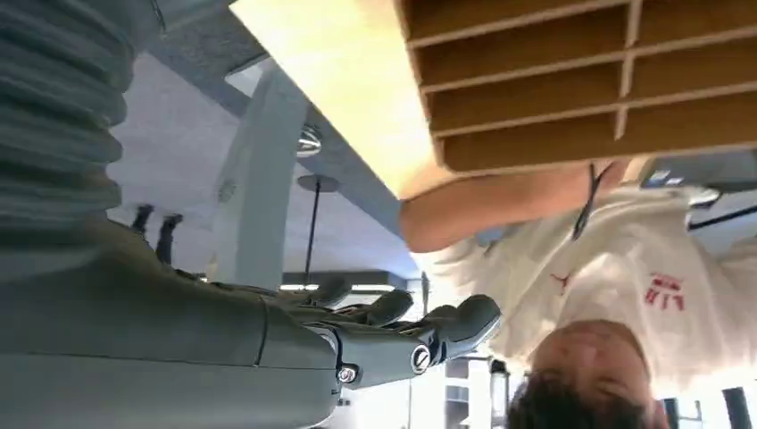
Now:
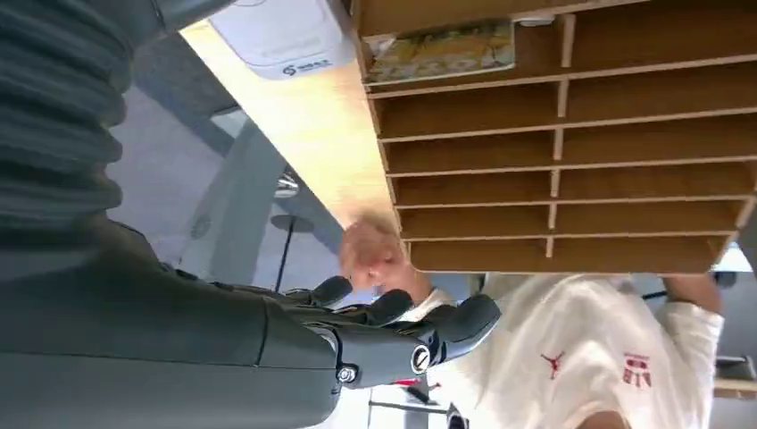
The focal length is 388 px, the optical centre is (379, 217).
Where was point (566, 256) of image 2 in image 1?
[642, 134]
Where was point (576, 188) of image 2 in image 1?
[661, 28]
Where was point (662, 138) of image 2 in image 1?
out of view
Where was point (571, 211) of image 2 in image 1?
[652, 69]
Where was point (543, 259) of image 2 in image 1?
[611, 141]
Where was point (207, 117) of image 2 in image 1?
[220, 78]
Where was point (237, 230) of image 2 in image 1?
[262, 189]
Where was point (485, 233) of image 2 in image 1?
[538, 111]
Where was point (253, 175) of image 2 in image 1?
[272, 133]
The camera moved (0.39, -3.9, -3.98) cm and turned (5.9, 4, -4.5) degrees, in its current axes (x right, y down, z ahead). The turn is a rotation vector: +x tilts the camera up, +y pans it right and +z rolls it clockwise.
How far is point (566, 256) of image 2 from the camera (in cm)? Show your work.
In image 1: (642, 134)
Lens distortion: small
Corrected for the turn = (642, 134) rotated by (-5.9, -4, 4.5) degrees = (605, 196)
Disparity in y = 196 - 256 = -60 px
Pixels from centre = 196 - 217 = -21 px
Depth = (focal length * move down - pixels from centre * move ahead) / disparity = (388 * (-3.9) - (-21) * (-3.98)) / (-60) = (-1513.2 - 83.58) / (-60) = -1596.78 / (-60) = 26.6 cm
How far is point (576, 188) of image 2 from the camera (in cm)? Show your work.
In image 1: (661, 28)
Lens distortion: small
Corrected for the turn = (661, 28) rotated by (-5.9, -4, 4.5) degrees = (623, 102)
Disparity in y = 102 - 188 = -86 px
Pixels from centre = 102 - 217 = -115 px
Depth = (focal length * move down - pixels from centre * move ahead) / disparity = (388 * (-3.9) - (-115) * (-3.98)) / (-86) = (-1513.2 - 457.7) / (-86) = -1970.9 / (-86) = 22.9 cm
